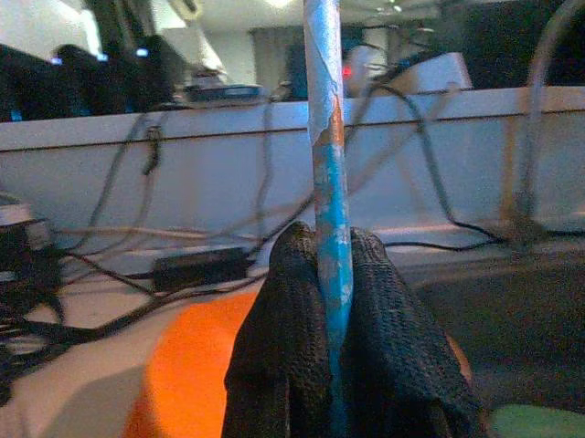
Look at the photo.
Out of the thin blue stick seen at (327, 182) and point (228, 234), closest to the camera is the thin blue stick seen at (327, 182).
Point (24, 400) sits 30.3 cm from the camera.
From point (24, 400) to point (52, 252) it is 24.7 cm.
